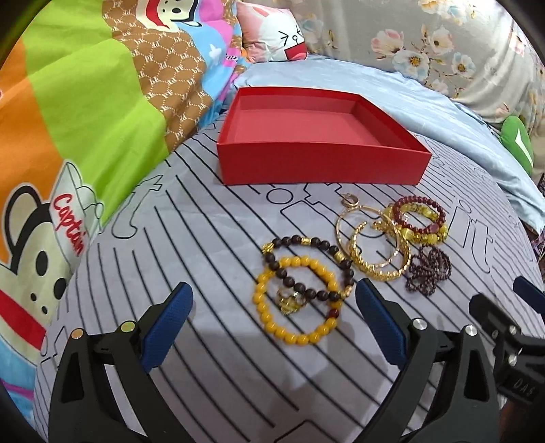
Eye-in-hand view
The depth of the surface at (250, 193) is 20.4 centimetres.
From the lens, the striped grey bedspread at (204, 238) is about 16.6 centimetres away.
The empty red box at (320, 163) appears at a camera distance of 19.5 centimetres.
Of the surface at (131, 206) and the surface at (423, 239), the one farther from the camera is the surface at (131, 206).
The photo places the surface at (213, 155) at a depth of 24.9 centimetres.
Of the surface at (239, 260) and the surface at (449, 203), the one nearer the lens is the surface at (239, 260).
